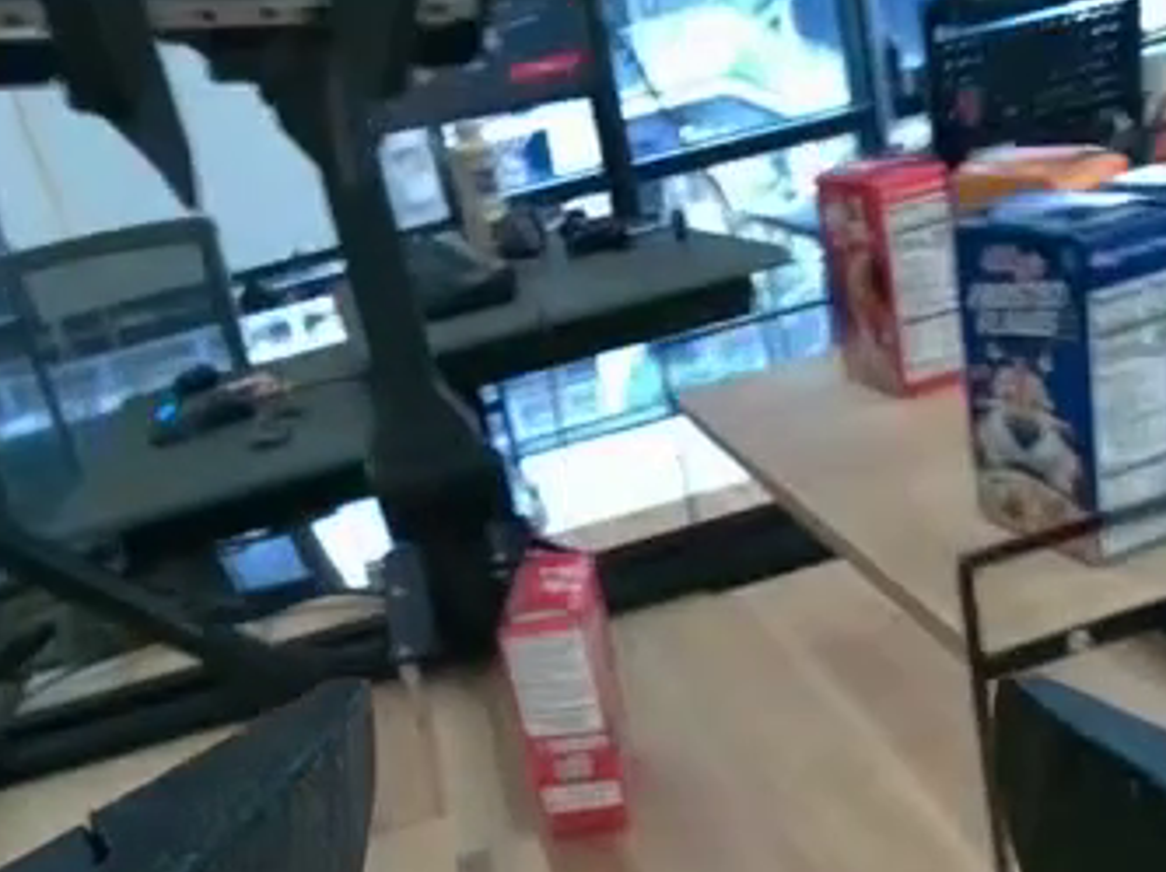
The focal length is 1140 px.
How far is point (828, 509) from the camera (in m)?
0.517
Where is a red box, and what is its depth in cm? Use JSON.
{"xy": [884, 197], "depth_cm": 59.5}
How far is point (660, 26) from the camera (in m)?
3.389
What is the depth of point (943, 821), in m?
0.528
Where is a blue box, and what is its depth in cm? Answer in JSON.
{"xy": [1069, 257], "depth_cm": 37.6}
